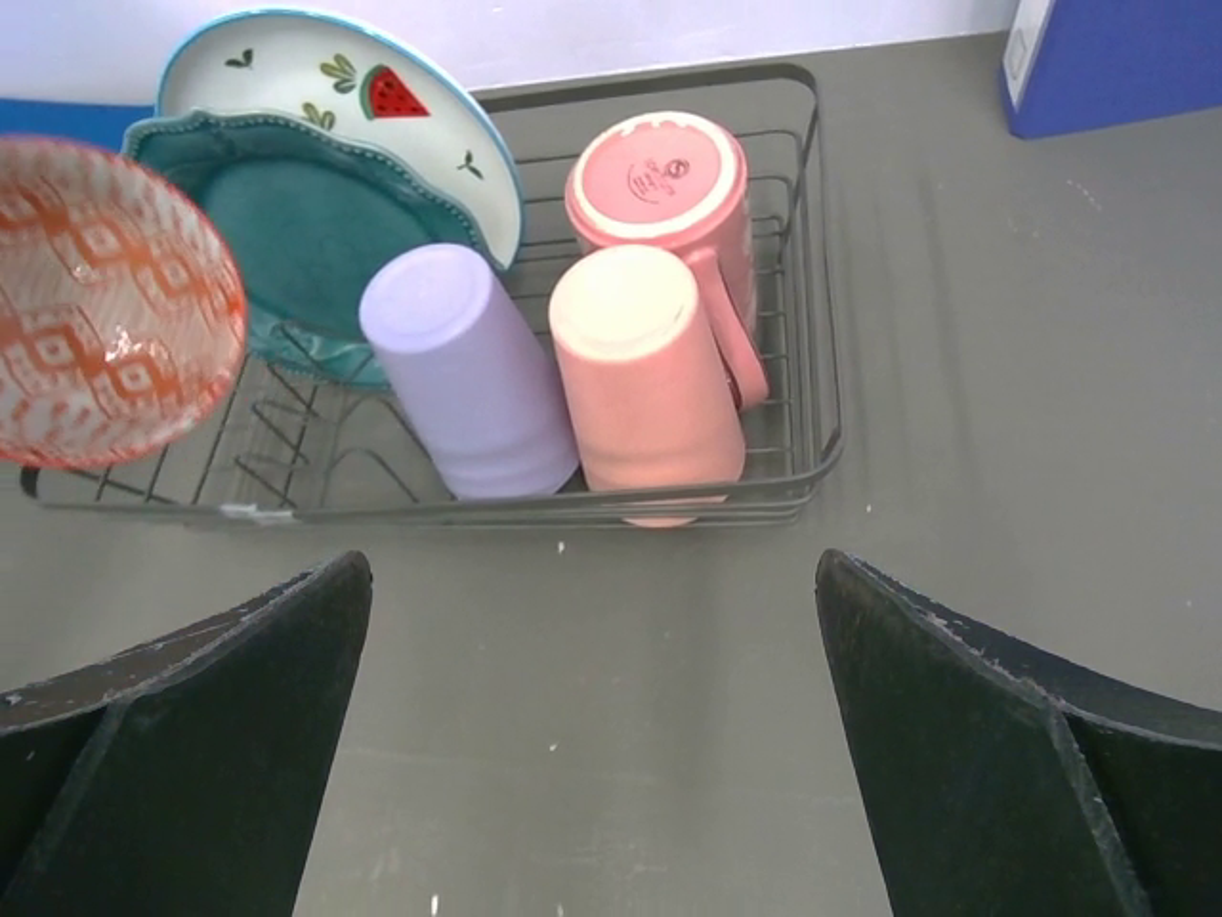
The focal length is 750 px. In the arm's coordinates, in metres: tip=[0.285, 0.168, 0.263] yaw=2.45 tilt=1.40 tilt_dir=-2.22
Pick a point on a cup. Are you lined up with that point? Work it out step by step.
Cup: at (472, 377)
Where the gripper would land if lowered straight down: (707, 758)
Gap right in the image ≈ -0.080 m
Gap up in the image ≈ 0.138 m
Image right, in the arm's axes = (cos(yaw), sin(yaw)) = (cos(2.45), sin(2.45)) = (-0.770, 0.638)
Image up, in the arm's axes = (-sin(yaw), cos(yaw)) = (-0.638, -0.770)
Move = gap right * image right + gap up * image up = -0.080 * (-0.770, 0.638) + 0.138 * (-0.638, -0.770) = (-0.026, -0.157) m
Target = tip + move = (0.285, 0.168) + (-0.026, -0.157) = (0.259, 0.011) m
Distance to move = sqrt((-0.026)^2 + (-0.157)^2) = 0.159 m
Lined up (within 0.02 m)? 0.159 >= 0.02, so no
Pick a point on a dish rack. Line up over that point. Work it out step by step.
Dish rack: at (298, 447)
Where the gripper would land if lowered straight down: (707, 758)
Gap right in the image ≈ -0.254 m
Gap up in the image ≈ 0.197 m
Image right, in the arm's axes = (cos(yaw), sin(yaw)) = (cos(2.45), sin(2.45)) = (-0.770, 0.638)
Image up, in the arm's axes = (-sin(yaw), cos(yaw)) = (-0.638, -0.770)
Move = gap right * image right + gap up * image up = -0.254 * (-0.770, 0.638) + 0.197 * (-0.638, -0.770) = (0.070, -0.314) m
Target = tip + move = (0.285, 0.168) + (0.070, -0.314) = (0.355, -0.146) m
Distance to move = sqrt(0.070^2 + (-0.314)^2) = 0.322 m
Already lined up (within 0.02 m)? 0.322 >= 0.02, so no
